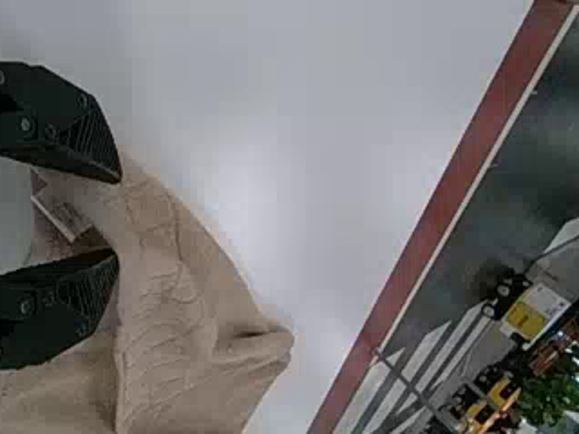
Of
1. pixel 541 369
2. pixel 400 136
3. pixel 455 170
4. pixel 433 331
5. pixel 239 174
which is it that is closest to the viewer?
pixel 239 174

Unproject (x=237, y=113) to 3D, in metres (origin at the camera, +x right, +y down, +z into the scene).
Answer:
(-0.035, -0.069, 0.257)

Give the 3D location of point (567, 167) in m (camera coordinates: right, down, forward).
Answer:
(2.730, -0.492, 4.090)

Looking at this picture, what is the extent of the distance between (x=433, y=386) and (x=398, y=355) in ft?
8.870

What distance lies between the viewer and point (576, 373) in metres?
9.115

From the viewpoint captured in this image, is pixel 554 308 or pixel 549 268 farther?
pixel 549 268

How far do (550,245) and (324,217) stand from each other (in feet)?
21.730

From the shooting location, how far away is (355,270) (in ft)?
1.581

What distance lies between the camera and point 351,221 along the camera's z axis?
1.367 feet

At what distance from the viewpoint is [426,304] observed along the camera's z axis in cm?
377.6

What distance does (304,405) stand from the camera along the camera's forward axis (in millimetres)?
655

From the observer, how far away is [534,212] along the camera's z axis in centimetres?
429.6

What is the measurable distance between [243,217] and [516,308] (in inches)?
221.24

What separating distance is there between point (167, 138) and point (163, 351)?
0.683 ft

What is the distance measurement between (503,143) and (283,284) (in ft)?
9.257

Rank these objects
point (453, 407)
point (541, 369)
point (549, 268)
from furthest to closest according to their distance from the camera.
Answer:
point (541, 369) > point (453, 407) > point (549, 268)

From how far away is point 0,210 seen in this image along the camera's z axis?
203 mm

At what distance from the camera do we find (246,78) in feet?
0.811

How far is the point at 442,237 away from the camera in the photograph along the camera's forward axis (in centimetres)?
304.4

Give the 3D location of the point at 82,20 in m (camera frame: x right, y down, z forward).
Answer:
(-0.097, -0.093, 0.175)

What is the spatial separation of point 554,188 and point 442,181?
2.533 meters

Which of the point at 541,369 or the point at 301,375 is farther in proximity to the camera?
the point at 541,369
